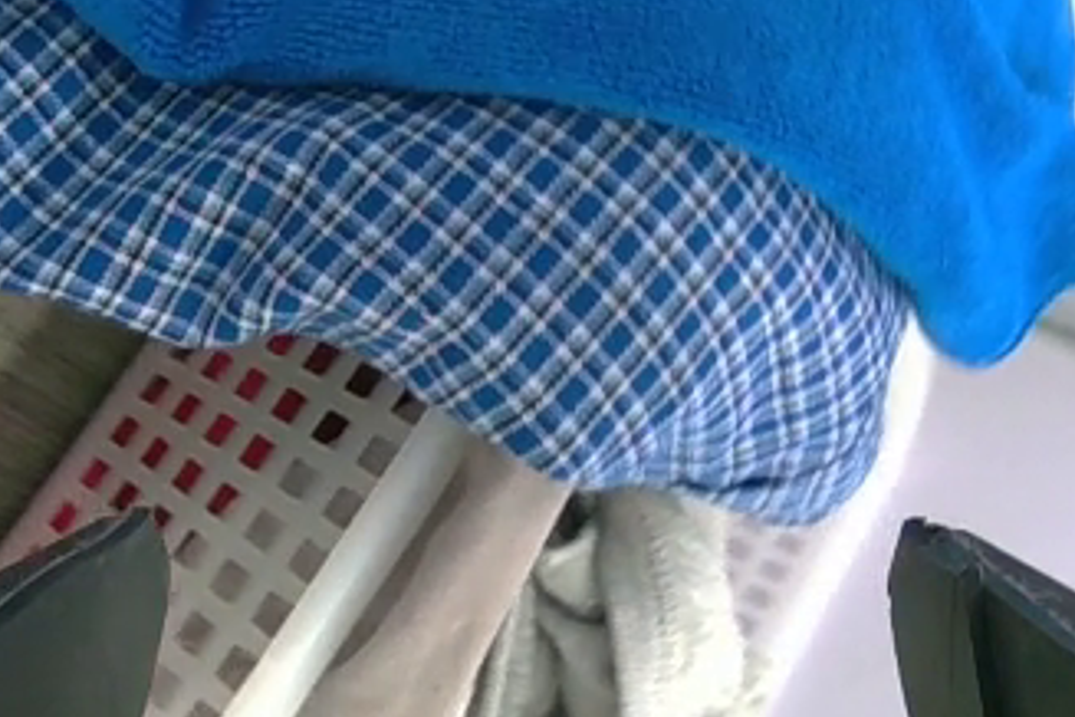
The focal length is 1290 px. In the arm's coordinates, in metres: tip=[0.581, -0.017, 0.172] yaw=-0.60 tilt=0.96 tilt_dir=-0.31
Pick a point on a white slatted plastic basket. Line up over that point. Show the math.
White slatted plastic basket: pixel (290, 471)
Where the gripper would land: (187, 356)
Error right in the picture ≈ 0.028 m
Error up in the picture ≈ -0.048 m
Picture right, in the arm's axes = (cos(yaw), sin(yaw)) = (cos(-0.60), sin(-0.60)) = (0.825, -0.565)
Picture up, in the arm's axes = (-sin(yaw), cos(yaw)) = (0.565, 0.825)
Move = error right · picture right + error up · picture up = 0.028 · (0.825, -0.565) + (-0.048) · (0.565, 0.825) = (-0.004, -0.055) m
Target = tip + move = (0.581, -0.017) + (-0.004, -0.055) = (0.577, -0.072) m
Distance to move = √((-0.004)² + (-0.055)²) = 0.055 m
Lined up already (within 0.02 m)? 0.055 ≥ 0.02, so no
